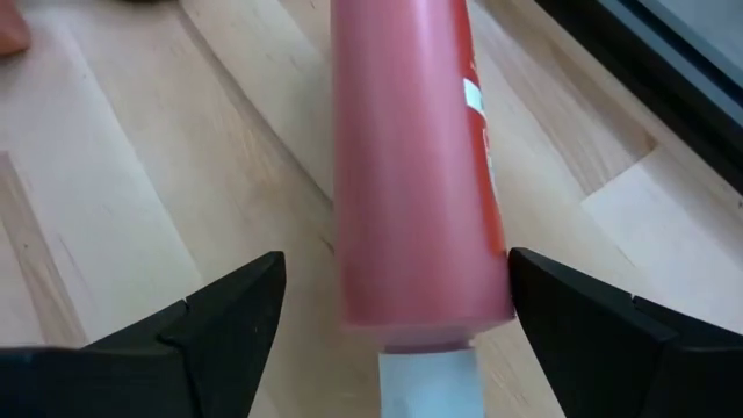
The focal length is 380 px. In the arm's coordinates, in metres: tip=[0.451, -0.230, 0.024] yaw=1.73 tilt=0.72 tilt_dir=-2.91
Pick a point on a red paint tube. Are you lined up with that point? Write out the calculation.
Red paint tube: at (415, 163)
Spot straight below the gripper: (407, 272)
Offset right in the picture ≈ 0.002 m
Offset up in the picture ≈ 0.025 m
Picture right, in the arm's axes = (cos(yaw), sin(yaw)) = (cos(1.73), sin(1.73)) = (-0.159, 0.987)
Picture up, in the arm's axes = (-sin(yaw), cos(yaw)) = (-0.987, -0.159)
Move = offset right · picture right + offset up · picture up = 0.002 · (-0.159, 0.987) + 0.025 · (-0.987, -0.159) = (-0.025, -0.002) m
Target = tip + move = (0.451, -0.230) + (-0.025, -0.002) = (0.426, -0.232) m
Distance to move = √((-0.025)² + (-0.002)²) = 0.025 m
Lined up (within 0.02 m)? 0.025 ≥ 0.02, so no
